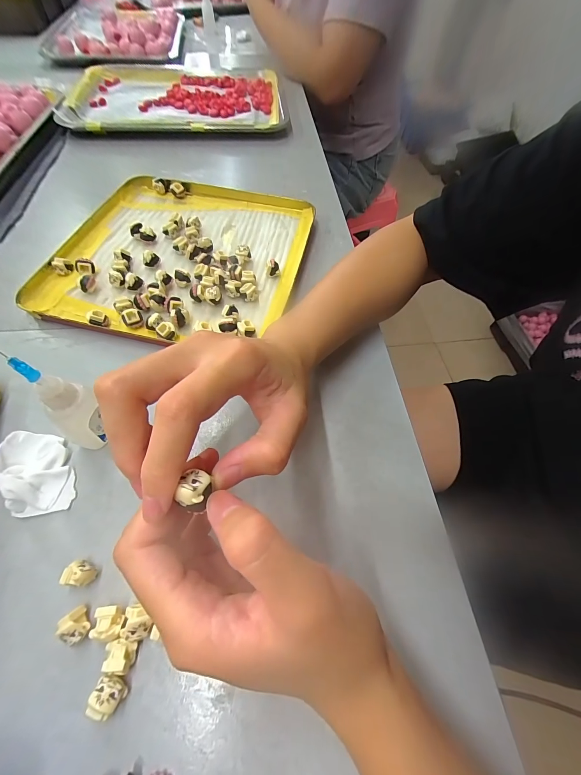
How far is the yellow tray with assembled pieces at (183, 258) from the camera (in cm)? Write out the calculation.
Opposite edges: (39, 267), (285, 307)
Actual size: about 26.4 cm
Size in pixels = sqrt((285 - 39)^2 + (307 - 267)^2) = 249 px
Focal length: about 310 px
Depth = focal length * actual size / size in pixels = 310 * 26.4 / 249 = 32.9 cm
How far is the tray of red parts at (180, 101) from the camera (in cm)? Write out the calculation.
Opposite edges: (54, 111), (284, 111)
Actual size: about 39.2 cm
Size in pixels = 284 - 54 = 230 px
Depth = focal length * actual size / size in pixels = 310 * 39.2 / 230 = 52.8 cm
